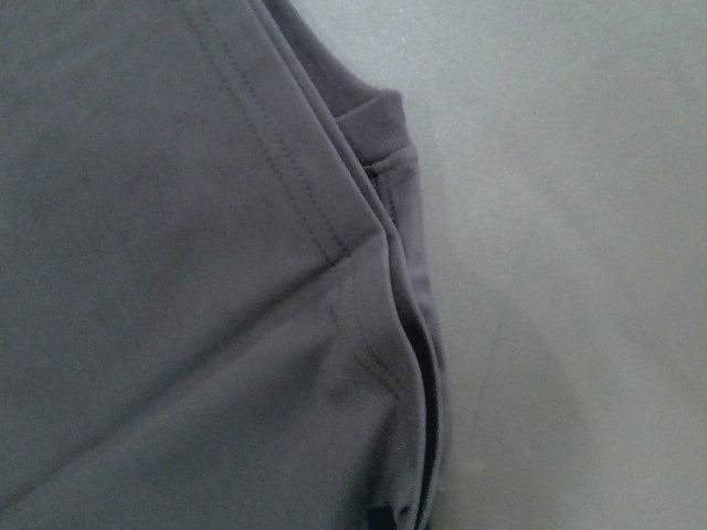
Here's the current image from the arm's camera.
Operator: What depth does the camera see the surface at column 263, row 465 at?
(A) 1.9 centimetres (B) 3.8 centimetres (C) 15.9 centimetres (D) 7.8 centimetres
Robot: C
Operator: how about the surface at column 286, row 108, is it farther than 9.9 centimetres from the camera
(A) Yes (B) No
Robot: A
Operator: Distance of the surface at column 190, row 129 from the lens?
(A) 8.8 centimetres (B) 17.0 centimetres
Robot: B
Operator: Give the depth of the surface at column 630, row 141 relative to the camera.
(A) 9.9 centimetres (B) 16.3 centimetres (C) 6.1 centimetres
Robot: B
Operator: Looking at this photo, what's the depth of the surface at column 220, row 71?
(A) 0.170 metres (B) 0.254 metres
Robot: A
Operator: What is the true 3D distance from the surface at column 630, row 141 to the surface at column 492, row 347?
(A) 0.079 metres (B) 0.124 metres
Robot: A
